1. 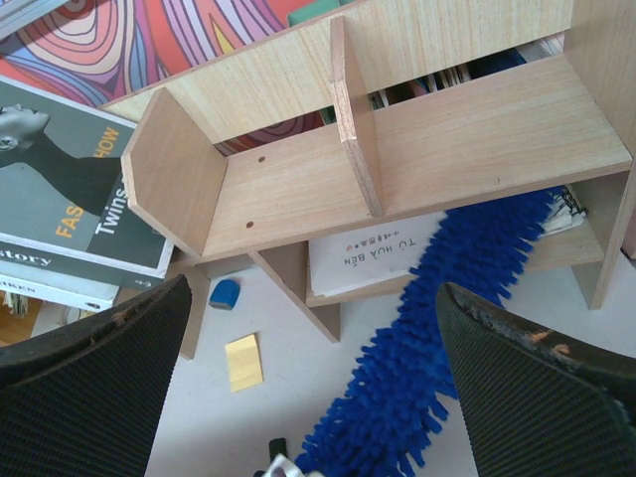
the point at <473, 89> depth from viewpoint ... 14.8 in
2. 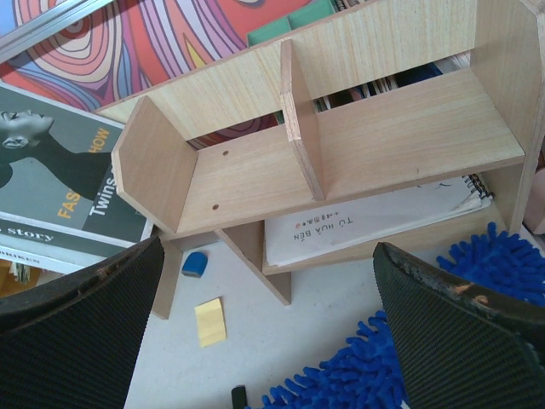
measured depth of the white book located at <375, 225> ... 17.2 in
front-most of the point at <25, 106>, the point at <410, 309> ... The point at <410, 309>
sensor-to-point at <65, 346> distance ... 3.1 in
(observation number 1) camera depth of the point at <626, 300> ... 17.8 in
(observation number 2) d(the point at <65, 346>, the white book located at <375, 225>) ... 15.8 in
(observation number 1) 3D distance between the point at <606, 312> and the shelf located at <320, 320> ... 13.2 in
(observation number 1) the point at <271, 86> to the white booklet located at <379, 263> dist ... 8.6 in
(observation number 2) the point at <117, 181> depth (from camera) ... 13.8 in
